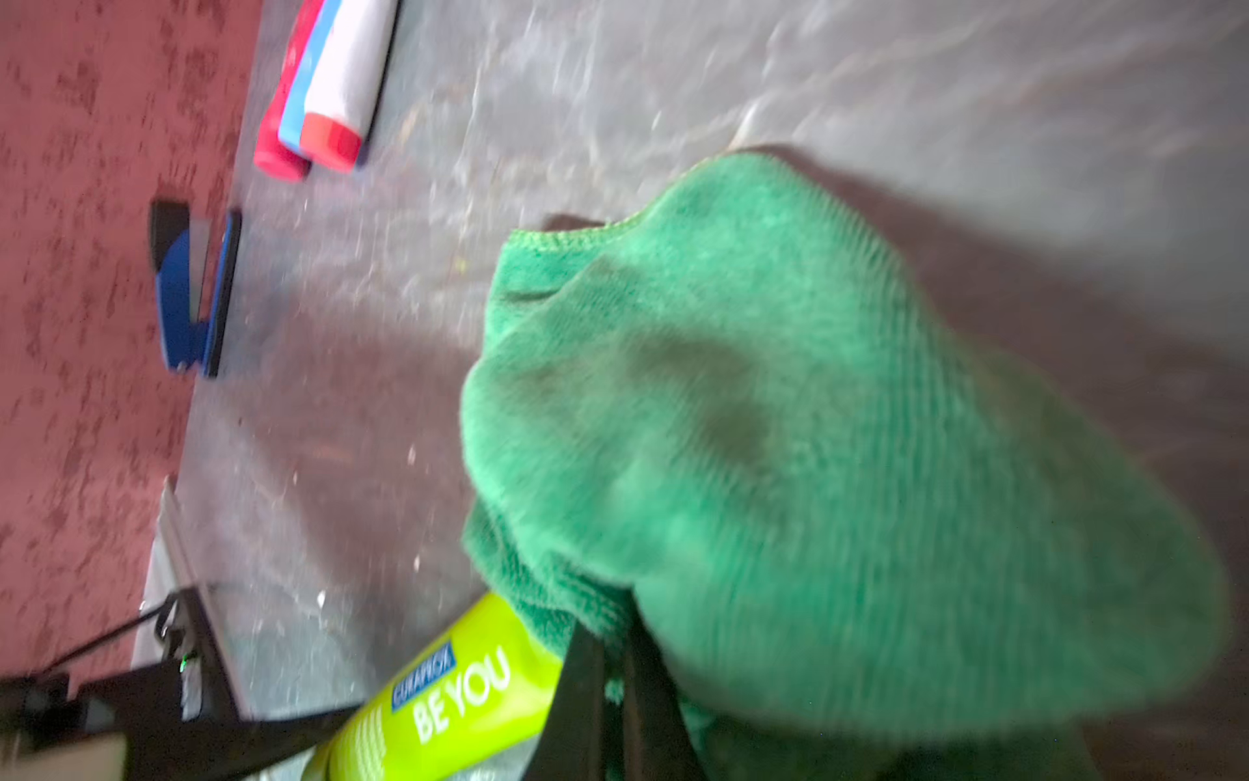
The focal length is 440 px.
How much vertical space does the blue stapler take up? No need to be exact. around 52 mm
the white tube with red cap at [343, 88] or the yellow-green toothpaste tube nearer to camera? the yellow-green toothpaste tube
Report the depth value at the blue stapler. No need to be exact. around 417 mm
